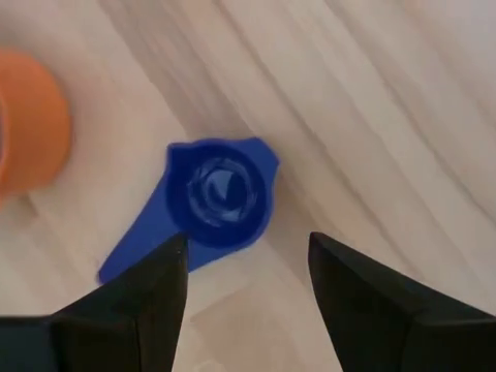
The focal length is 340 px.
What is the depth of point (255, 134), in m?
0.170
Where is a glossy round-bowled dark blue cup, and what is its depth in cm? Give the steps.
Position in the image: (210, 202)
Endpoints: (178, 144), (195, 268)
Size in the image = √((195 - 178)² + (268 - 144)²) = 125 px
Real size ≈ 6.4 cm
Distance = focal length × real size / size in the image = 340 × 6.4 / 125 = 17.4 cm
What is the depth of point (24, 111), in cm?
15.6
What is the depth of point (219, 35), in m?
0.167
